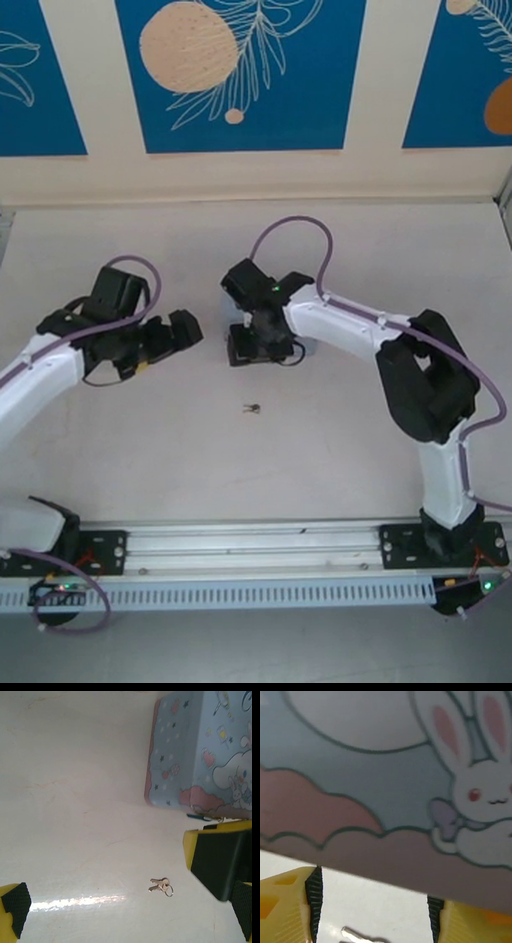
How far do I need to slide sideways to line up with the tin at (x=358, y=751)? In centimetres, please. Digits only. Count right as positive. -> -0.3
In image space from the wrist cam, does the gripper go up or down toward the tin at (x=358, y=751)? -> up
